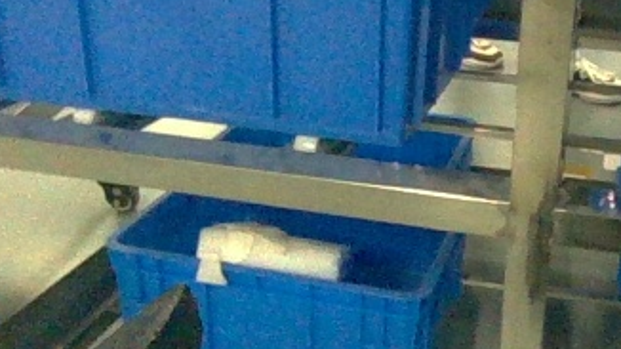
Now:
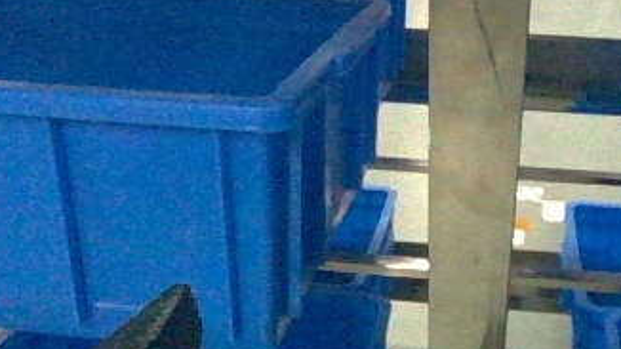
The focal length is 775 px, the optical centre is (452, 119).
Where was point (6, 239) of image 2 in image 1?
[229, 53]
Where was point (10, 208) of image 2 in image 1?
[235, 31]
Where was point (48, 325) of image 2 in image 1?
[254, 117]
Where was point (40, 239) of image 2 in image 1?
[253, 53]
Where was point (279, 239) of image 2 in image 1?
[412, 59]
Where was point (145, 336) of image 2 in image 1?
on the gripper
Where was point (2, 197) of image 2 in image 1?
[231, 22]
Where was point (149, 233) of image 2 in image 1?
[326, 50]
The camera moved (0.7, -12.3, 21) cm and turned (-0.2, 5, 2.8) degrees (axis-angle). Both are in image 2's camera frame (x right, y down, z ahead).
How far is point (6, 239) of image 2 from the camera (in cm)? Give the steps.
In image 1: (229, 53)
Lens distortion: small
Without the rotation = (229, 53) rotated by (0.2, -5, -2.8) degrees = (150, 61)
Disparity in y = 61 - 239 = -178 px
Pixels from centre = 61 - 119 = -58 px
Depth = (focal length · move down - pixels from centre · move ahead) / disparity = (775 · (-12.3) - (-58) · 21) / (-178) = (-9532.5 - (-1218)) / (-178) = -8314.5 / (-178) = 46.7 cm
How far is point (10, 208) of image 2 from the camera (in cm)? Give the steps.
In image 1: (235, 31)
Lens distortion: small
Without the rotation = (235, 31) rotated by (0.2, -5, -2.8) degrees = (156, 38)
Disparity in y = 38 - 208 = -170 px
Pixels from centre = 38 - 119 = -81 px
Depth = (focal length · move down - pixels from centre · move ahead) / disparity = (775 · (-12.3) - (-81) · 21) / (-170) = (-9532.5 - (-1701)) / (-170) = -7831.5 / (-170) = 46.1 cm
